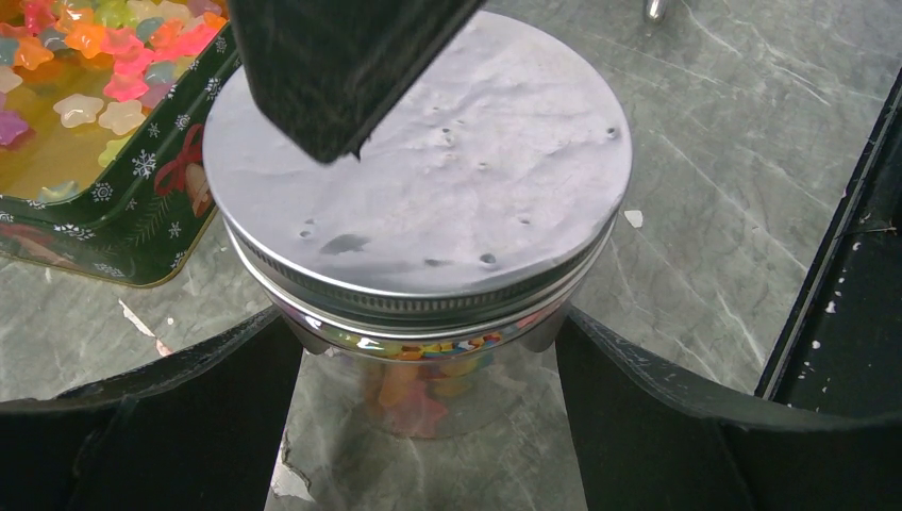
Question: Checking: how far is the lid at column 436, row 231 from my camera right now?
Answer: 7.5 centimetres

